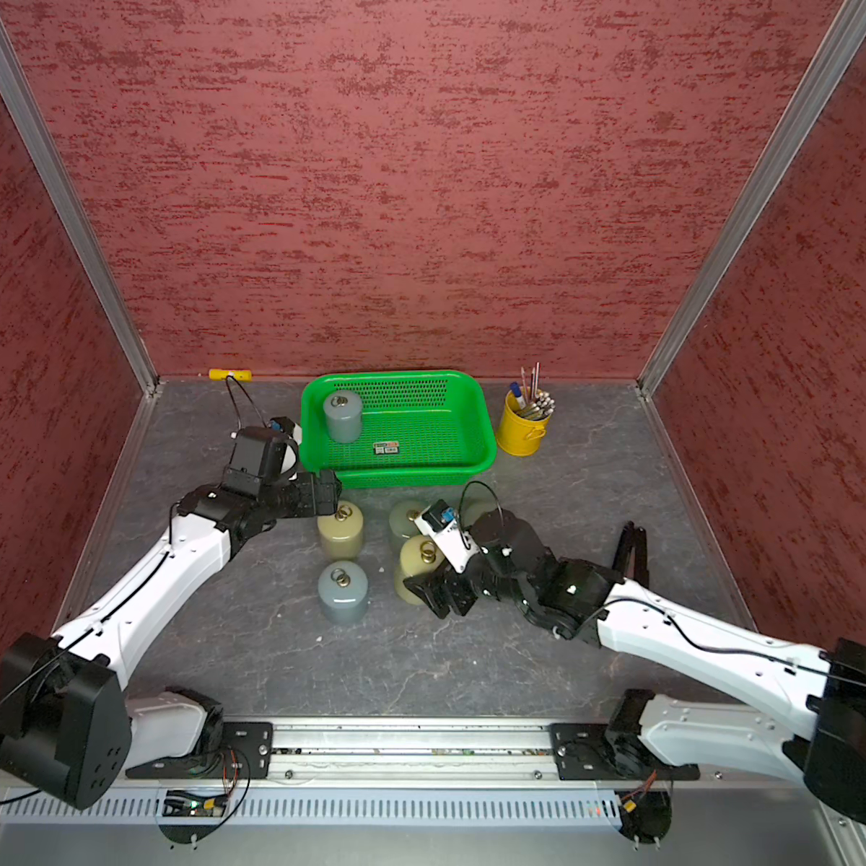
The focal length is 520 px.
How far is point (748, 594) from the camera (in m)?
0.953
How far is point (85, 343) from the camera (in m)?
1.008
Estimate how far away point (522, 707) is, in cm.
79.7
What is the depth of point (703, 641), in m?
0.483
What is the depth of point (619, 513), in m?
1.018
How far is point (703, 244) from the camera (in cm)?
100.3
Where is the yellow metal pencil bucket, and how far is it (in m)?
(520, 435), 1.048 m
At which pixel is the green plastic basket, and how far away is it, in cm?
(421, 429), 114.4 cm
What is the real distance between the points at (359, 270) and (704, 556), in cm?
85.3
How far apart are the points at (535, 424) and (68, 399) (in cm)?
87.5
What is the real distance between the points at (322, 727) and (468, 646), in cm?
25.9
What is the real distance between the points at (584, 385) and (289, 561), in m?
0.788
